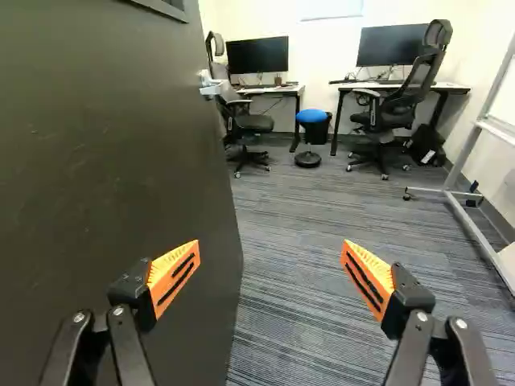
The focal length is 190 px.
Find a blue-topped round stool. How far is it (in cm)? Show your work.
Position in the image: (314, 120)
Edges: (303, 166), (315, 109)
Size in the image = √((315 − 303)² + (166 − 109)²) = 58 px
True size ≈ 60.1 cm
Distance from the camera = focal length × true size / size in the image = 190 × 60.1 / 58 = 196.9 cm
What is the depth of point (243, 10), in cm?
243.7
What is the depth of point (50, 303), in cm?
17.7
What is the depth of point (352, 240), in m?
1.34
